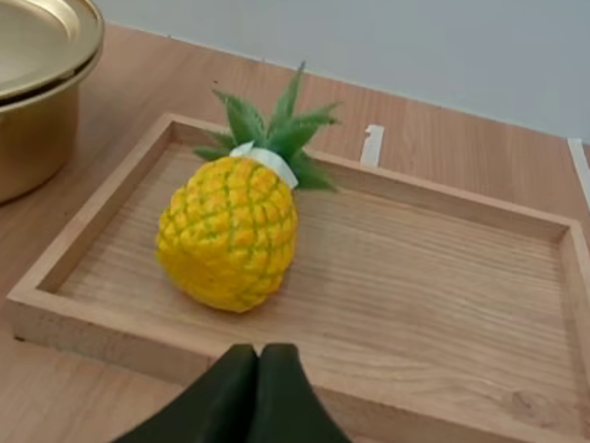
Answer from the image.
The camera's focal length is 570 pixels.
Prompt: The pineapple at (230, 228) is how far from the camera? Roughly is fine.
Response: The pineapple at (230, 228) sits about 0.23 m away.

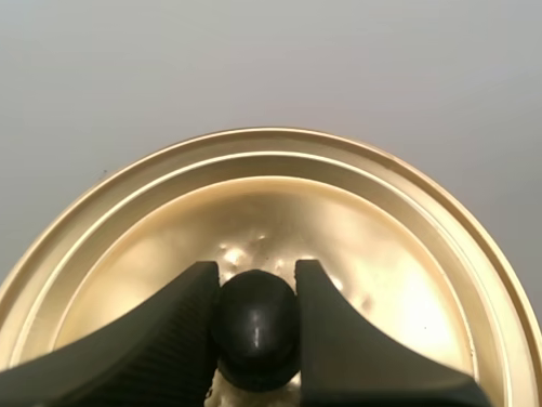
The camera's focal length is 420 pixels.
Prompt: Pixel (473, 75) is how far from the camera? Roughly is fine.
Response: Pixel (473, 75) sits about 0.34 m away.

